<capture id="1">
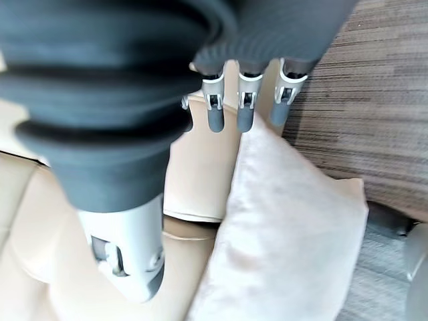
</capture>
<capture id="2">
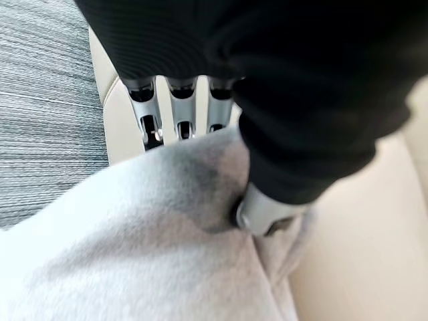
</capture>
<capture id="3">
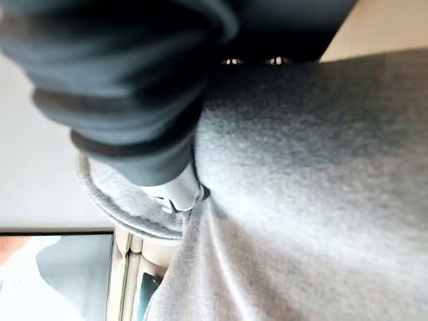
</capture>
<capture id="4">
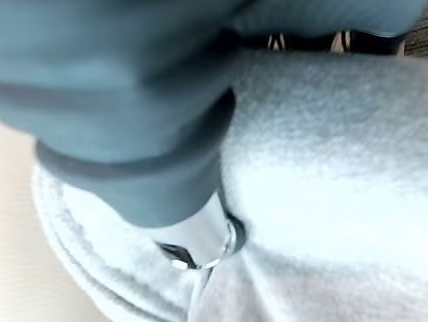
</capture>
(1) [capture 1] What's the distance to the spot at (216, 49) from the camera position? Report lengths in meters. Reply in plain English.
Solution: It's about 0.071 meters away.
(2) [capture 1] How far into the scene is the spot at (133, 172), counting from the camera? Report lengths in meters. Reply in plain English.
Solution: Depth: 0.061 meters.
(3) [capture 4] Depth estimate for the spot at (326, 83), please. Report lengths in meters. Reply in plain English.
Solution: It's about 0.071 meters away.
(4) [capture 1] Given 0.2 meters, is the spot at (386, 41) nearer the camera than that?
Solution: No.
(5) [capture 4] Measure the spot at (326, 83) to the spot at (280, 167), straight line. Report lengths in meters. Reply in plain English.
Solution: That's roughly 0.021 meters.
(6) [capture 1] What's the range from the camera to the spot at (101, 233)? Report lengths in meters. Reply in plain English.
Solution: Approximately 0.068 meters.
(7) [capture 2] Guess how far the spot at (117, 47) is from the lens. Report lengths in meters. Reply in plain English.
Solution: 0.069 meters from the camera.
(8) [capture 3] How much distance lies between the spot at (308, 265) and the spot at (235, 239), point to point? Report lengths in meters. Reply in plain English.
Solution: Roughly 0.027 meters.
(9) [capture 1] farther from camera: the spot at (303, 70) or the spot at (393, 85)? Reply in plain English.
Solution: I think the spot at (393, 85).
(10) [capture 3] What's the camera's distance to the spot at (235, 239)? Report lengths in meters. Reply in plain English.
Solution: 0.086 meters from the camera.
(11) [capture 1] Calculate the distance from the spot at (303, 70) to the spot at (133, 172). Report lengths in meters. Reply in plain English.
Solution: Approximately 0.092 meters.
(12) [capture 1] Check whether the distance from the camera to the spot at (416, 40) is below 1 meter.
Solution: Yes.
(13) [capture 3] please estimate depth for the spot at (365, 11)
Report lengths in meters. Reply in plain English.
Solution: Somewhere near 0.316 meters.
